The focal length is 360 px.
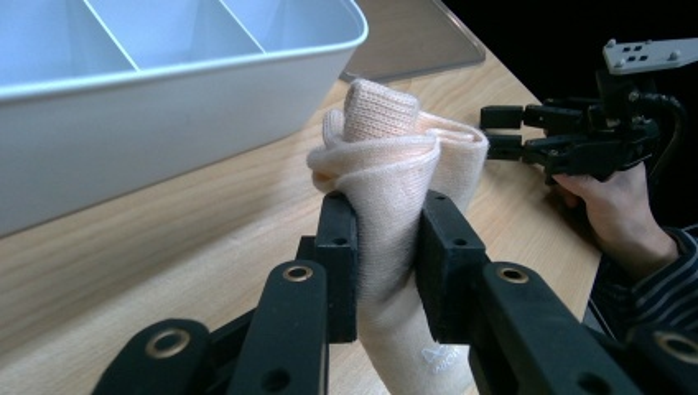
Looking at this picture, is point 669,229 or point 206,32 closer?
point 206,32

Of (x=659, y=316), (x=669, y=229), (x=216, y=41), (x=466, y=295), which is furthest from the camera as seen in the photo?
(x=669, y=229)

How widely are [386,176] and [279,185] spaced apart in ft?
0.435

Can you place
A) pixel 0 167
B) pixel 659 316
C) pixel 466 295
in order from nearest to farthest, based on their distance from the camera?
pixel 466 295
pixel 0 167
pixel 659 316

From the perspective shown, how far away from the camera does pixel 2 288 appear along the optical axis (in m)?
0.126

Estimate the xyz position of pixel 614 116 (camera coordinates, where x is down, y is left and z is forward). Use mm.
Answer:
(-65, -210, 281)

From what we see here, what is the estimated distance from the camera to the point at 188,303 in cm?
15.3

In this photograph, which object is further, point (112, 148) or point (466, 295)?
point (112, 148)

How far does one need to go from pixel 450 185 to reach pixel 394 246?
28mm

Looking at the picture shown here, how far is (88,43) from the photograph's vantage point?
0.495 ft

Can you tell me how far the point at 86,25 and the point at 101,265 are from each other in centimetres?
9.9

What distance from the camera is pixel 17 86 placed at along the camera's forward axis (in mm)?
86

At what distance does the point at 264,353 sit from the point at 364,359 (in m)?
0.142

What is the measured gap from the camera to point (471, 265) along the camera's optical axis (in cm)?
7.2

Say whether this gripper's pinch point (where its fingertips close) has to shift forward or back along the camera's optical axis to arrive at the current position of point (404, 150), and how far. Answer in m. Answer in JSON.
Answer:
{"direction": "back", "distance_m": 0.026}

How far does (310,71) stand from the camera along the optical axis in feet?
0.558

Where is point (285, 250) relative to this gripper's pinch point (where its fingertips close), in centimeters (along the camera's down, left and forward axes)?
(2.0, 4.3, 7.5)

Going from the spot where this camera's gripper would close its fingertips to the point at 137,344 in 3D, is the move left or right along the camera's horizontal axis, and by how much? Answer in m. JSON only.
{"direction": "left", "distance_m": 0.041}

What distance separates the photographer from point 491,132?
0.365 meters

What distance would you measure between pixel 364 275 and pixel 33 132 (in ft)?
0.323

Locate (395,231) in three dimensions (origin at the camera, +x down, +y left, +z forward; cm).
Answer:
(0.8, -1.2, 9.0)

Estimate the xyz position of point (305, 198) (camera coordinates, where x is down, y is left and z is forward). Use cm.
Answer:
(0.0, 2.6, 21.3)

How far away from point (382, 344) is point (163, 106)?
0.106m

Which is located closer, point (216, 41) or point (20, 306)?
point (20, 306)

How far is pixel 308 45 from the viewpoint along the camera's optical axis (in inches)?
8.90

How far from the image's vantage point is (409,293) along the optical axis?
0.312 feet

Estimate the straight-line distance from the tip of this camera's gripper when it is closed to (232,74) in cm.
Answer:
7.8
